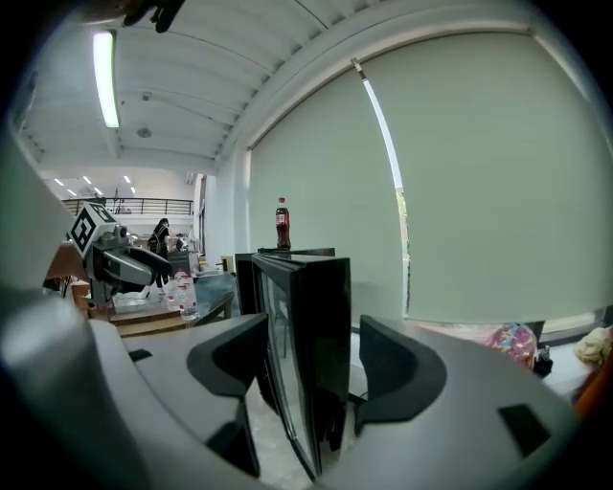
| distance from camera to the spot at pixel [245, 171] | 1.826 m. |
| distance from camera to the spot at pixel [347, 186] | 0.899 m. |
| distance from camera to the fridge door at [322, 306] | 0.087 m. |
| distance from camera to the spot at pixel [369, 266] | 0.839 m. |
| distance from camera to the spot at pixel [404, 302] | 0.700 m. |
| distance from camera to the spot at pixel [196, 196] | 4.987 m. |
